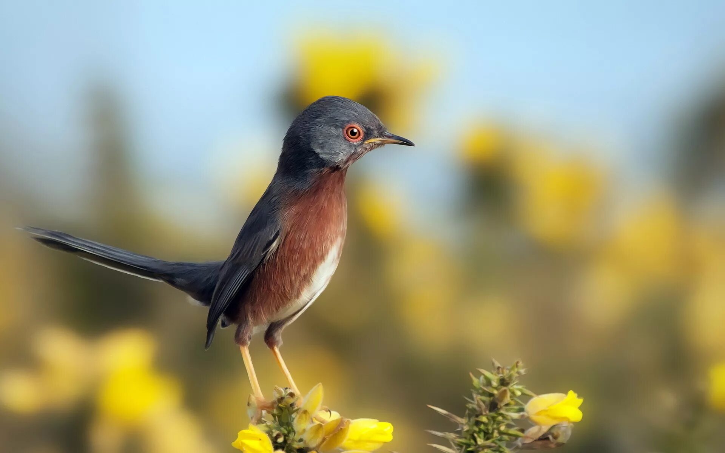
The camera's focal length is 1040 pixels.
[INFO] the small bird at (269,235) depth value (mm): 258
